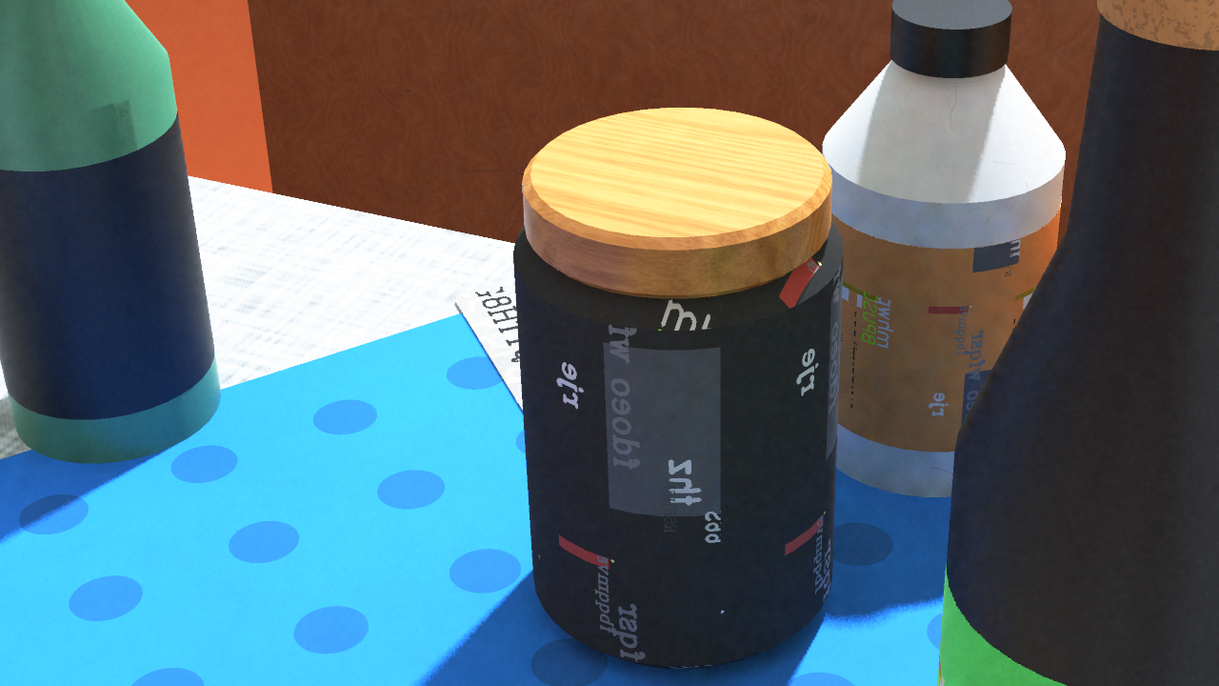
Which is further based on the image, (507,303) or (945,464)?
(507,303)

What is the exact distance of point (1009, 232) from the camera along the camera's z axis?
0.50 metres

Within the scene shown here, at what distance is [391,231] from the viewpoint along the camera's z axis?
0.68 metres

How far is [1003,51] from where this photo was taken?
19.56 inches

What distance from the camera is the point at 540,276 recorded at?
1.453ft

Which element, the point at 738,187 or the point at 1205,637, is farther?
the point at 738,187

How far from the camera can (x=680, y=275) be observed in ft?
1.39

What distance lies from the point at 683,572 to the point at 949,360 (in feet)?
0.34

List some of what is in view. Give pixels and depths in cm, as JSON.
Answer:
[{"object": "jar", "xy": [680, 382], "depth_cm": 43.3}]

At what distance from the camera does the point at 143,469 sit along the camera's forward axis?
1.848ft

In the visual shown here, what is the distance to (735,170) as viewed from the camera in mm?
446

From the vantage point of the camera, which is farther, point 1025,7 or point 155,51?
point 1025,7

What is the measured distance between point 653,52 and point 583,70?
34 mm

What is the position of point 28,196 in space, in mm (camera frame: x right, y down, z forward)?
(-153, -39, 522)

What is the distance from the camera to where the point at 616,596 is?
0.47 m

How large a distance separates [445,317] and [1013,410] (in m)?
0.35

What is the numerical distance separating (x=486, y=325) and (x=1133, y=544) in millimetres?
358

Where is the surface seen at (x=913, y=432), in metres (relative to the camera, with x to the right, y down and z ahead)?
(0.081, 0.024, 0.530)
